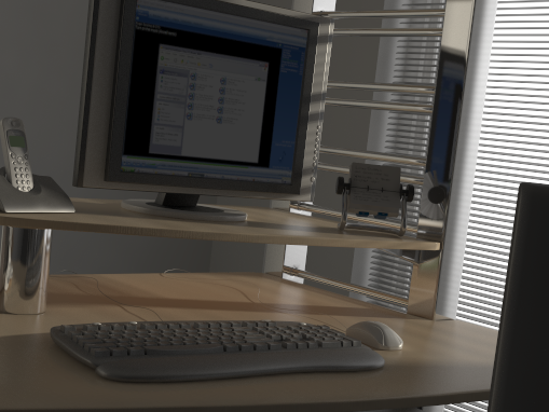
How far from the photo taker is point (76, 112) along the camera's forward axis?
342cm

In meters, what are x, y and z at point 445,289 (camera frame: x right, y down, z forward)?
(0.35, 0.17, 1.91)

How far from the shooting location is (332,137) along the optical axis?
337cm

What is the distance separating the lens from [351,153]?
2.13 m

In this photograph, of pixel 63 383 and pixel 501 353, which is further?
pixel 63 383

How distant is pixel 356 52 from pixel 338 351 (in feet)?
6.62

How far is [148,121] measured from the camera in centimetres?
172

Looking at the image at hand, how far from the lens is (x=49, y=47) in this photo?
131 inches

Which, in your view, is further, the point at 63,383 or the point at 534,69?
the point at 534,69

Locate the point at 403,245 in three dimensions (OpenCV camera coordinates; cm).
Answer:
(25, 8, 181)

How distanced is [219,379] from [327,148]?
39.4 inches

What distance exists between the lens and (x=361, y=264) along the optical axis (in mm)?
3302

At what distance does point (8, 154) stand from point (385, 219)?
0.81m

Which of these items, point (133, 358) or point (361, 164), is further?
point (361, 164)

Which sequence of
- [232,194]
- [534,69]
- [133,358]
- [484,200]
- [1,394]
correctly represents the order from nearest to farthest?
[1,394] < [133,358] < [232,194] < [534,69] < [484,200]

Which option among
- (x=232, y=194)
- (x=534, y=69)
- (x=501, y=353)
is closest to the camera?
(x=501, y=353)

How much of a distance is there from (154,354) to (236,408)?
0.19 metres

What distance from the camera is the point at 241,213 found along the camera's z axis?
1895mm

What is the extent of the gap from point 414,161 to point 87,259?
1.84m

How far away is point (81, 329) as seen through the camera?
138cm

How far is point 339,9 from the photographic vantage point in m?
3.37

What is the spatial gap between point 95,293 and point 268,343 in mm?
497

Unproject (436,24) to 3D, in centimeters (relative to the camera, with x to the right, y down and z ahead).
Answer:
(55, -62, 324)
